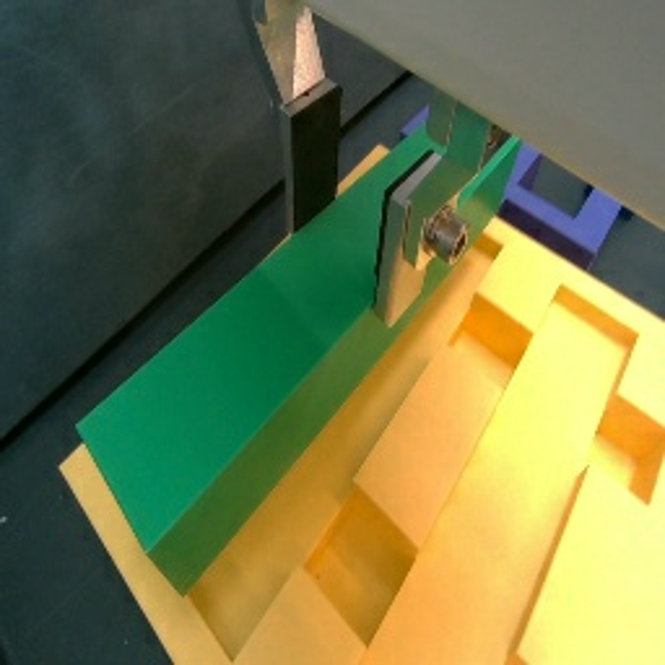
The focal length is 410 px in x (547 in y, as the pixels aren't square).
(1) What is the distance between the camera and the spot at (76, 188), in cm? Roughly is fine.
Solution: It's roughly 25 cm from the lens.
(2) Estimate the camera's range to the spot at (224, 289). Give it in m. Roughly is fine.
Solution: Depth: 0.29 m.
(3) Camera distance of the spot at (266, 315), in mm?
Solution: The camera is 131 mm from the spot at (266, 315).
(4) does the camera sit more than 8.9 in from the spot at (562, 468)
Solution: No
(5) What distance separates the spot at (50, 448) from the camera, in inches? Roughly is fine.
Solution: Around 9 in.
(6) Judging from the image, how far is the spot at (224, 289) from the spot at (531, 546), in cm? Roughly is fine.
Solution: The distance is about 22 cm.
